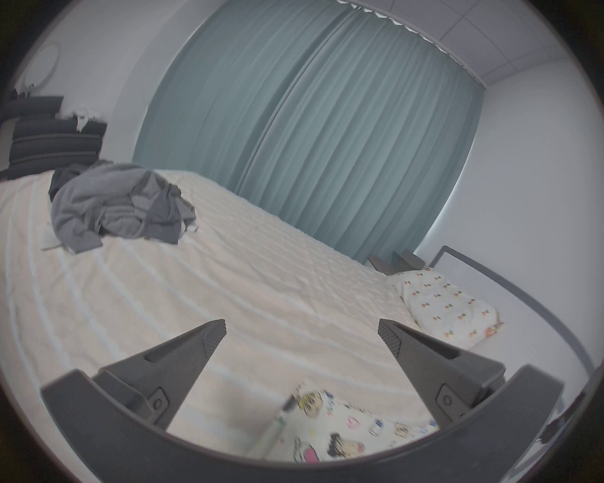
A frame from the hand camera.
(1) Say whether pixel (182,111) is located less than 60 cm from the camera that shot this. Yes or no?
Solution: no
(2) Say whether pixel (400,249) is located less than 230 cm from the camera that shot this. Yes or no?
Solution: yes
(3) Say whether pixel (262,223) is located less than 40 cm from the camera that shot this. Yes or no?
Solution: no
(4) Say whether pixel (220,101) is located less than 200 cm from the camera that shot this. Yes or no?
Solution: yes
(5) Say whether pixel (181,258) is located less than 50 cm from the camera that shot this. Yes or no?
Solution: yes
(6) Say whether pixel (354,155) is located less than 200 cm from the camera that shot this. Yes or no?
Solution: yes
